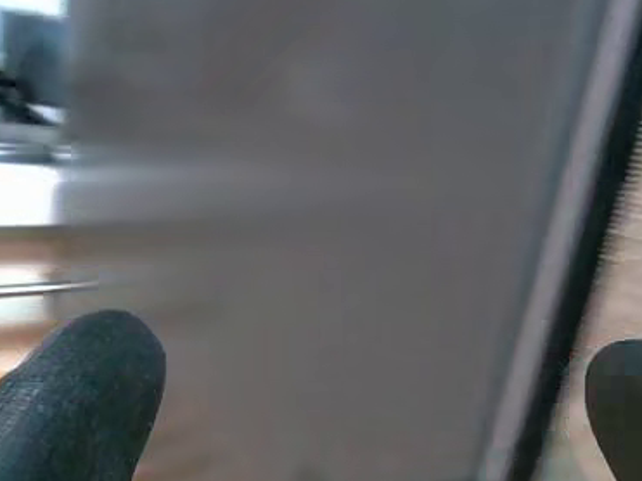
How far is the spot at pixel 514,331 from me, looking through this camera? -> 19.9 centimeters
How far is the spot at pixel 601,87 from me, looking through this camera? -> 17.5 centimeters
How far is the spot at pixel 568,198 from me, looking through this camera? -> 18.4 centimeters
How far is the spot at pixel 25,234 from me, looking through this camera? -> 53.5 centimeters
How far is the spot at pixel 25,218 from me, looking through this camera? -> 52.4 centimeters
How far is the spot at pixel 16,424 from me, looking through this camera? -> 6.6 centimeters
